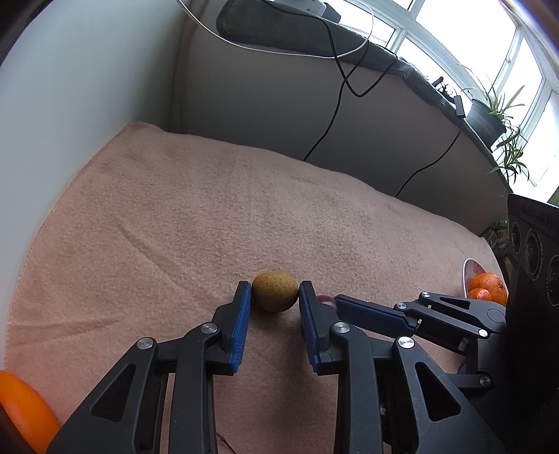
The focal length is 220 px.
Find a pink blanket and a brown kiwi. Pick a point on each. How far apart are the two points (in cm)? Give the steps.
Pink blanket: pixel (210, 217), depth: about 15.3 cm
Brown kiwi: pixel (275, 292), depth: about 11.6 cm
Difference in the image plane: about 6.5 cm
Depth difference = 15.3 - 11.6 = 3.7 cm
Distance = sqrt(difference in the image plane^2 + depth difference^2) = sqrt(6.5^2 + 3.7^2) = 7.5 cm
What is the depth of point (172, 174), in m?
0.165
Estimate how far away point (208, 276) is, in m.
0.125
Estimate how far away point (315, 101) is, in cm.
29.3
